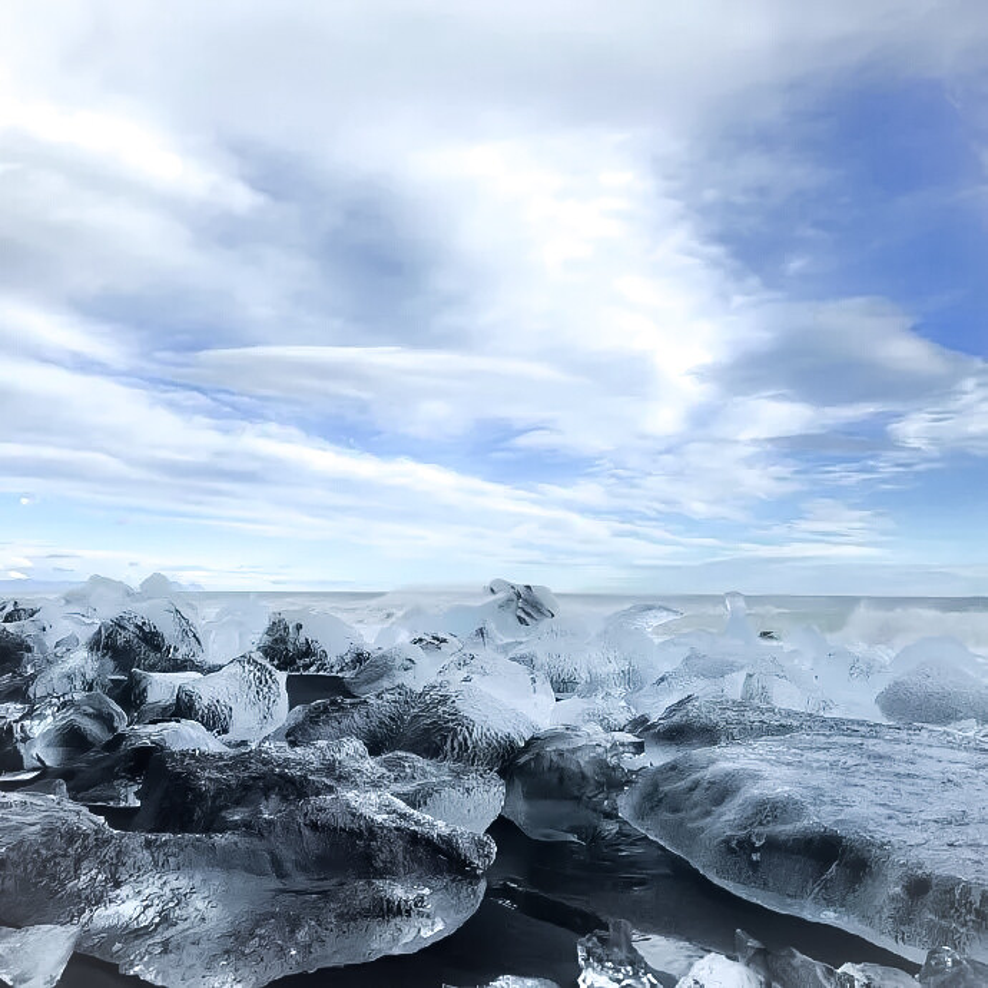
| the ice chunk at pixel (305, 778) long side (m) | 1.2 |
